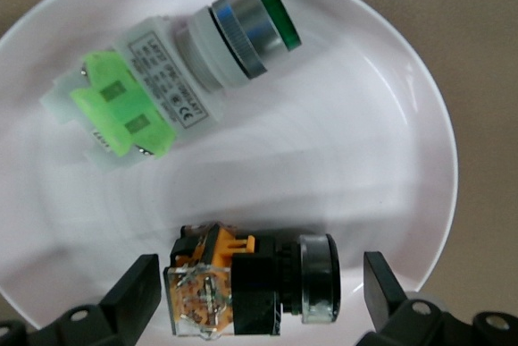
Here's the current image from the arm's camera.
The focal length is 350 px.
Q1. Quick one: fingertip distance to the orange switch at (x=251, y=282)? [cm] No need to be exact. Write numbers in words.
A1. Three centimetres

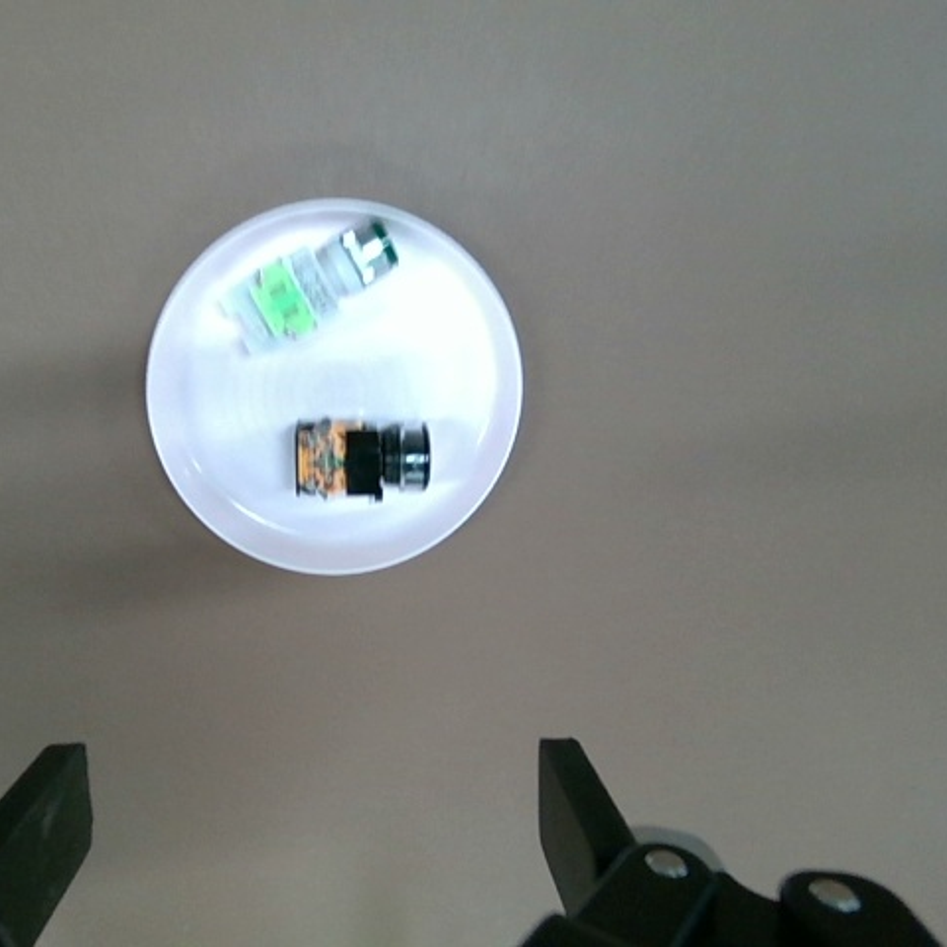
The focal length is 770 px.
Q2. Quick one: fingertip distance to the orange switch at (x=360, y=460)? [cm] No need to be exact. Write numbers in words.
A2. Twenty-two centimetres

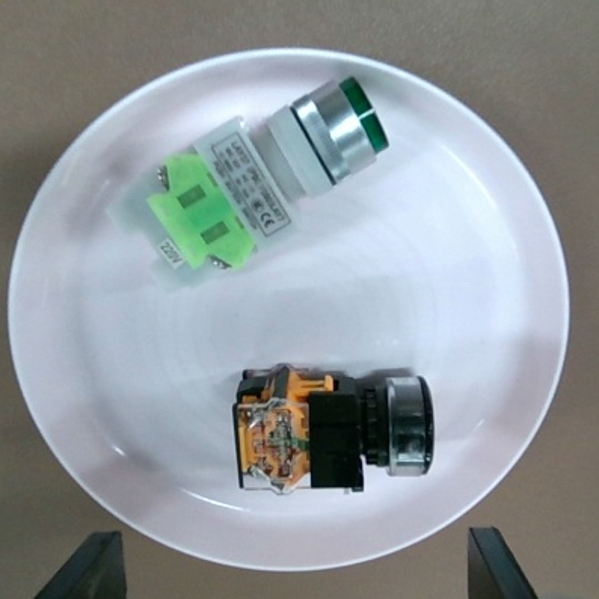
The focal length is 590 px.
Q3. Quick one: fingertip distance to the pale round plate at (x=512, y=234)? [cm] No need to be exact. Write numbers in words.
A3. Twelve centimetres

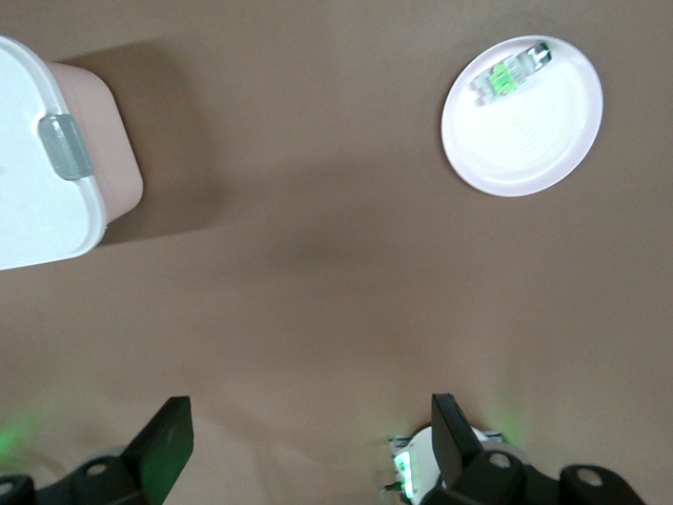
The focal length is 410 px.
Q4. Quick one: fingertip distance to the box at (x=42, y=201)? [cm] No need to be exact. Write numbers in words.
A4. Forty-five centimetres

